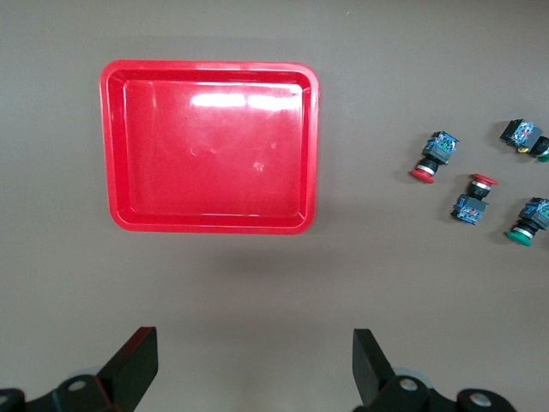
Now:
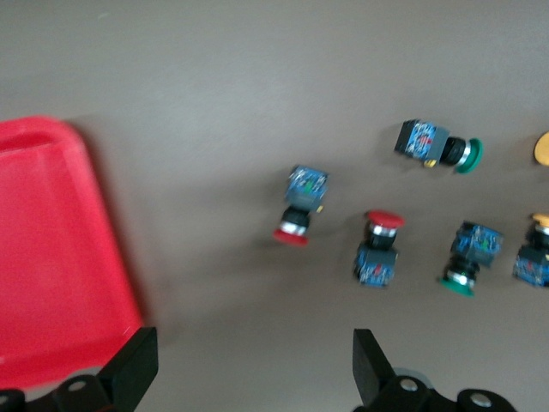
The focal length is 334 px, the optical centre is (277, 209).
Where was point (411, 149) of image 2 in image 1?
[514, 137]
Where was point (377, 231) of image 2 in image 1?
[479, 185]
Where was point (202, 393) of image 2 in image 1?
[327, 273]
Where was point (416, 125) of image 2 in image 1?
[522, 123]
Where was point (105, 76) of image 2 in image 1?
[335, 49]
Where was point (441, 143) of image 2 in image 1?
[535, 138]
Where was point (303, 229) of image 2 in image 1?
[432, 172]
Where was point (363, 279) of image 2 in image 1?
[460, 216]
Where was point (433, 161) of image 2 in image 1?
[526, 149]
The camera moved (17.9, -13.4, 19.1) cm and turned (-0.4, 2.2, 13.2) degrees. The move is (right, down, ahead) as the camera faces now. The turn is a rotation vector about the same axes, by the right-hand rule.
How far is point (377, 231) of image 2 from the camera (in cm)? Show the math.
Match in image 1: (479, 185)
Lens distortion: small
Without the rotation = (479, 185) rotated by (0.4, -2.2, -13.2) degrees = (451, 140)
Parallax in y = 140 − 231 = -91 px
Pixels from centre = 140 − 209 = -69 px
Depth = (focal length × move down − pixels from centre × move ahead) ÷ parallax = (334 × (-13.4) − (-69) × 19.1) ÷ (-91) = (-4475.6 − (-1317.9)) ÷ (-91) = -3157.7 ÷ (-91) = 34.7 cm
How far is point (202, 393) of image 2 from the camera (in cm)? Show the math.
Match in image 1: (327, 273)
Lens distortion: small
Without the rotation = (327, 273) rotated by (0.4, -2.2, -13.2) degrees = (327, 259)
Parallax in y = 259 − 393 = -134 px
Pixels from centre = 259 − 209 = 50 px
Depth = (focal length × move down − pixels from centre × move ahead) ÷ parallax = (334 × (-13.4) − 50 × 19.1) ÷ (-134) = (-4475.6 − 955) ÷ (-134) = -5430.6 ÷ (-134) = 40.5 cm
